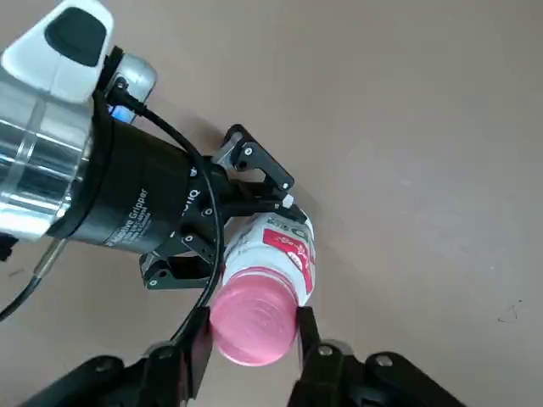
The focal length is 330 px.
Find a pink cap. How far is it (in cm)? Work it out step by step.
Position in the image: (253, 309)
Edges: (253, 268), (253, 365)
Size in pixels = 365 - 268 = 97 px
True size ≈ 4.3 cm
Depth = focal length * true size / size in pixels = 330 * 4.3 / 97 = 14.6 cm
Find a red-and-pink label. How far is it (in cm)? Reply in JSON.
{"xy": [293, 248], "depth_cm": 19.7}
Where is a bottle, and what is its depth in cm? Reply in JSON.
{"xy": [268, 277], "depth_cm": 15.3}
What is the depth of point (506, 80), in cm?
31.6
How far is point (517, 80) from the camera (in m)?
0.315
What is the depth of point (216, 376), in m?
0.364
